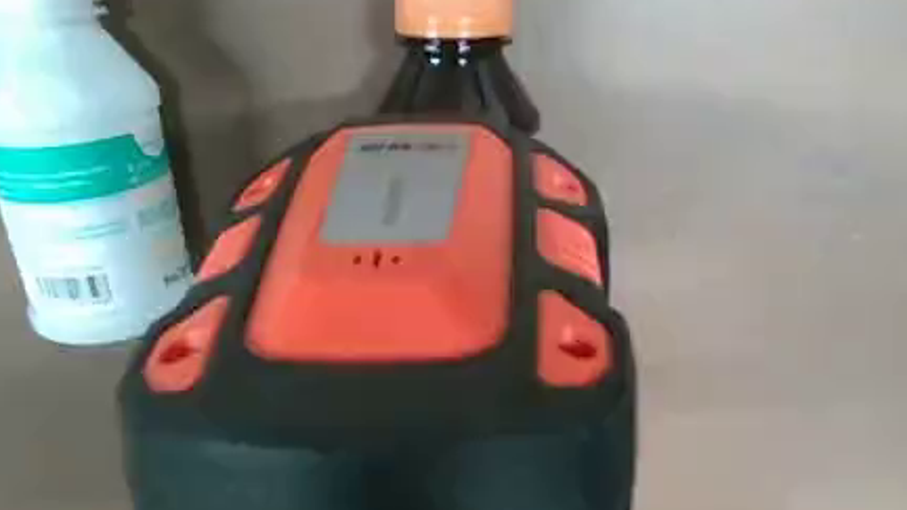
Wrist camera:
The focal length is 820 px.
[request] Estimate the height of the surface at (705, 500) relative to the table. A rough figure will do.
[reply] approximately 0.00 m
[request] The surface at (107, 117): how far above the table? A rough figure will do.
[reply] approximately 0.04 m
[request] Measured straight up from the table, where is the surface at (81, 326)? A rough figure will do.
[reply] approximately 0.04 m
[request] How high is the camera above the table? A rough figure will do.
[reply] approximately 0.23 m
